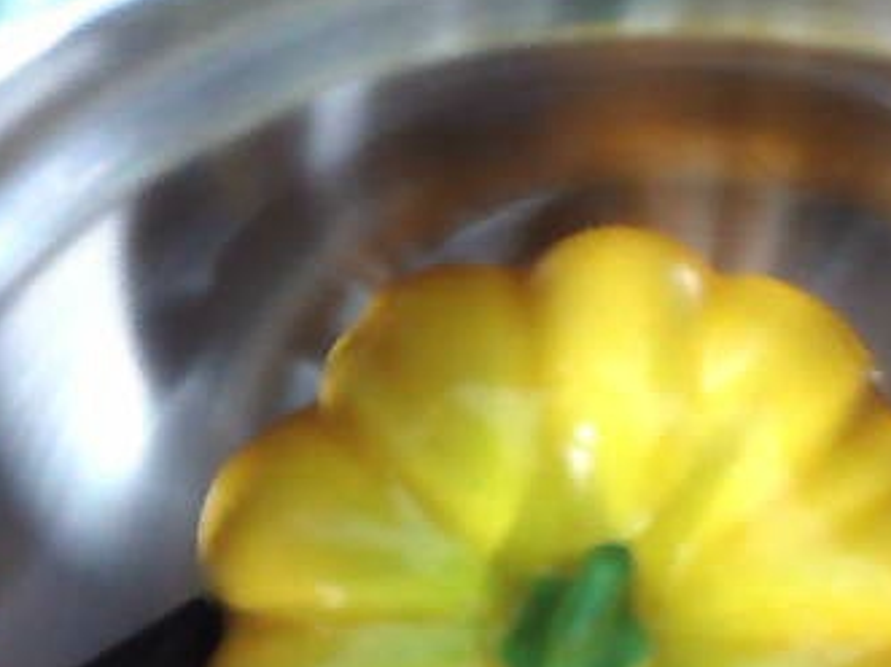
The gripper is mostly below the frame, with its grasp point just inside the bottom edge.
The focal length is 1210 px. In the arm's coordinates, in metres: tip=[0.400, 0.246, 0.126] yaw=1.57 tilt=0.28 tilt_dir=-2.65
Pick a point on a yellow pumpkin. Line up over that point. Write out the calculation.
Yellow pumpkin: pixel (601, 595)
Going straight down, the gripper lands at: (604, 636)
Error right in the image ≈ 0.002 m
Error up in the image ≈ 0.012 m
Image right, in the arm's axes = (cos(yaw), sin(yaw)) = (cos(1.57), sin(1.57)) = (0.001, 1.000)
Image up, in the arm's axes = (-sin(yaw), cos(yaw)) = (-1.000, 0.001)
Move = error right × image right + error up × image up = 0.002 × (0.001, 1.000) + 0.012 × (-1.000, 0.001) = (-0.012, 0.002) m
Target = tip + move = (0.400, 0.246) + (-0.012, 0.002) = (0.388, 0.248) m
Length of the move = √((-0.012)² + 0.002²) = 0.012 m
Already lined up (within 0.02 m)? 0.012 < 0.02, so yes
